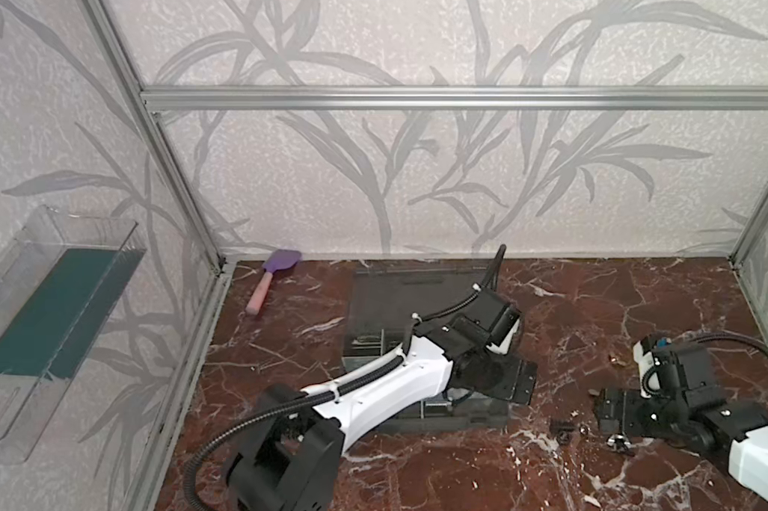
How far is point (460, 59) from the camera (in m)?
0.942
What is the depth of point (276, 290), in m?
1.184
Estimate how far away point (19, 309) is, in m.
0.722
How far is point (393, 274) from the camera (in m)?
1.213
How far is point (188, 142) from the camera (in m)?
1.043
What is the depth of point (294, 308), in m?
1.157
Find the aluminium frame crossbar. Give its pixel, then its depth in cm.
(766, 99), 96.5 cm
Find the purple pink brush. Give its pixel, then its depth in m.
(283, 258), 1.255 m
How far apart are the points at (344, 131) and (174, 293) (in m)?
0.485
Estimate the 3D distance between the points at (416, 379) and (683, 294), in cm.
79.5
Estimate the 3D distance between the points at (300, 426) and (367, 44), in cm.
67.0
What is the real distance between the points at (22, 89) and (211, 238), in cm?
50.0
